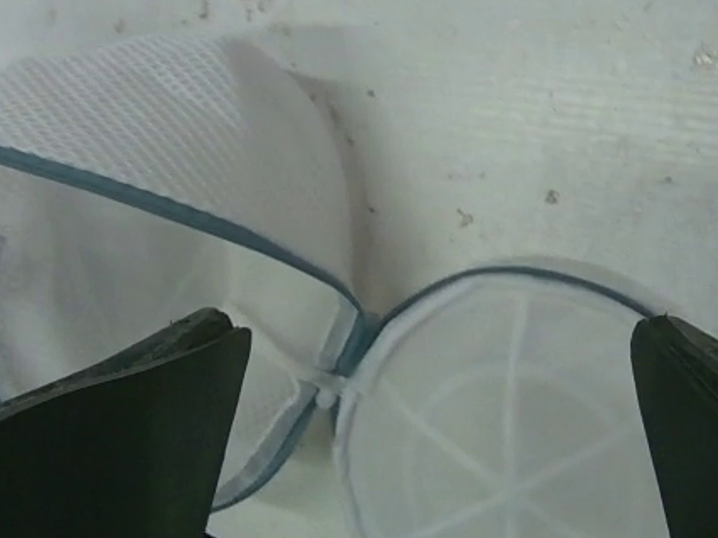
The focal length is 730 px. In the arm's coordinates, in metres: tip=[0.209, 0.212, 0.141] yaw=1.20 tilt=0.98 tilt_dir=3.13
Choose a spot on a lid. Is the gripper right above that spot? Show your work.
Lid: at (492, 446)
Going straight down, the gripper lands at: (608, 290)
Error right in the picture ≈ -0.040 m
Error up in the picture ≈ -0.059 m
Picture right, in the arm's axes = (cos(yaw), sin(yaw)) = (cos(1.20), sin(1.20)) = (0.362, 0.932)
Picture up, in the arm's axes = (-sin(yaw), cos(yaw)) = (-0.932, 0.362)
Move = error right × picture right + error up × picture up = -0.040 × (0.362, 0.932) + (-0.059) × (-0.932, 0.362) = (0.041, -0.059) m
Goal = tip + move = (0.209, 0.212) + (0.041, -0.059) = (0.250, 0.153) m
Length of the move = √(0.041² + (-0.059)²) = 0.072 m
Lined up (within 0.02 m)? 0.072 ≥ 0.02, so no
